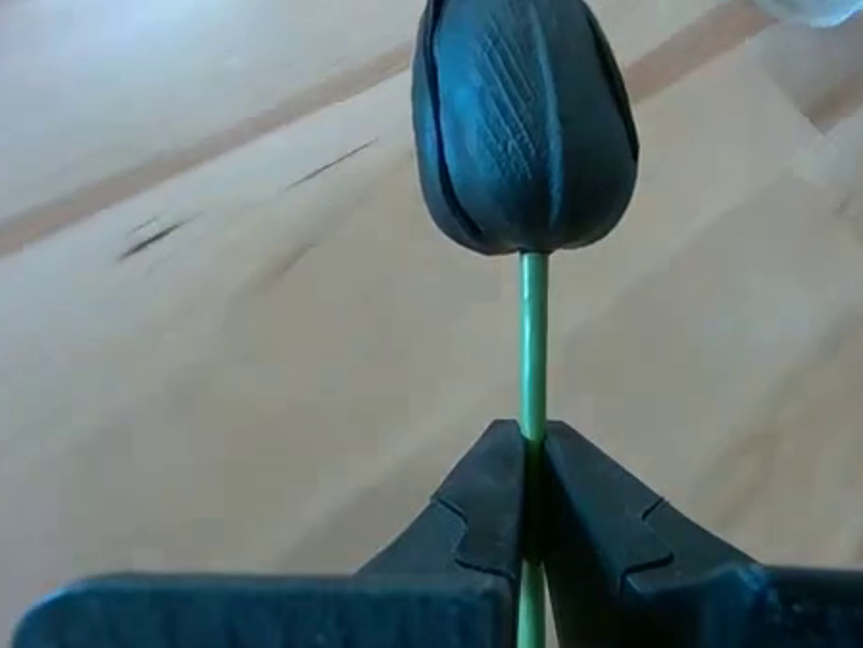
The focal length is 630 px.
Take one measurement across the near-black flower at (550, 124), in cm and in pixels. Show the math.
Real size ≈ 3.1 cm
Edge pixels: (414, 124), (633, 124)
Size in pixels = 633 − 414 = 219 px
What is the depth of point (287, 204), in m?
0.16
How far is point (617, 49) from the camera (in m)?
0.20
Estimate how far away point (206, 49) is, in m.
0.17
